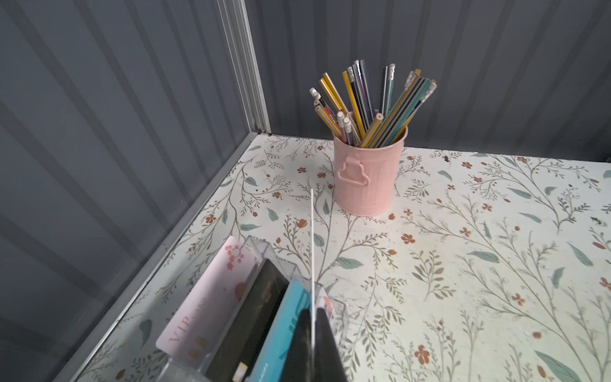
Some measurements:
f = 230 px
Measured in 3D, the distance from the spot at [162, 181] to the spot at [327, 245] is 27 cm.
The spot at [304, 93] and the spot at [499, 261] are 44 cm apart.
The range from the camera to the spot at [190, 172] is 42 cm.
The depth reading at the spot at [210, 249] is 33 cm.
